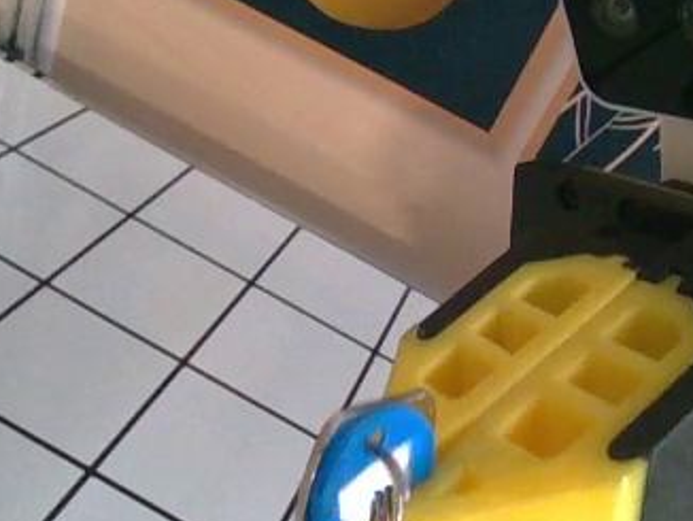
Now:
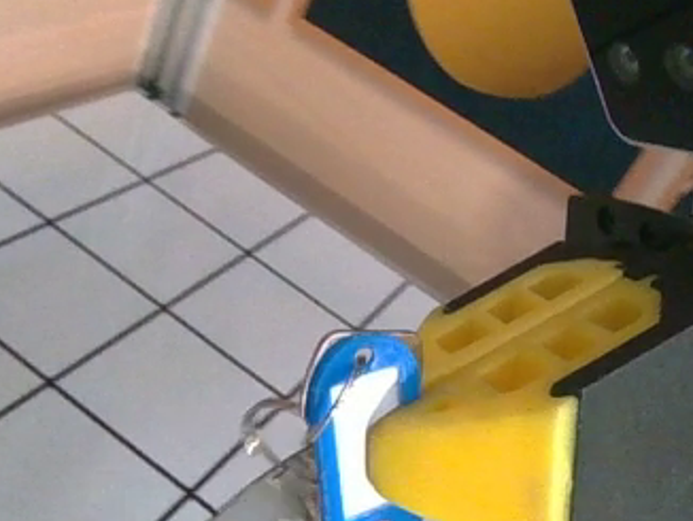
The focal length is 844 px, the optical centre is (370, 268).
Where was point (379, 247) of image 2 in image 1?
[268, 194]
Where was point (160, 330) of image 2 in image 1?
[43, 307]
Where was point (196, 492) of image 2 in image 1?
[98, 470]
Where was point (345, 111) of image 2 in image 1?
[219, 57]
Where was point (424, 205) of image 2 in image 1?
[310, 147]
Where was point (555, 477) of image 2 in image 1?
moved
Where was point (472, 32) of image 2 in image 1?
out of view
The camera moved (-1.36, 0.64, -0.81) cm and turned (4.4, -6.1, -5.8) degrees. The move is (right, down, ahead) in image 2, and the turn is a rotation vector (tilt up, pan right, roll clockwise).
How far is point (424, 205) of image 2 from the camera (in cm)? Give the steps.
In image 1: (310, 147)
Lens distortion: small
Corrected for the turn = (310, 147) rotated by (-4.4, 6.1, 5.8) degrees = (409, 212)
Disparity in x = 409 - 424 = -15 px
Pixels from centre = 409 - 370 = 39 px
Depth = (focal length * move right - pixels from centre * move ahead) / disparity = (844 * (-1.36) - 39 * (-0.81)) / (-15) = (-1147.84 - (-31.59)) / (-15) = -1116.25 / (-15) = 74.4 cm
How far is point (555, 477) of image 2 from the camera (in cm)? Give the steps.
In image 1: it moved, so can't triangulate
Depth ~ 14.7 cm
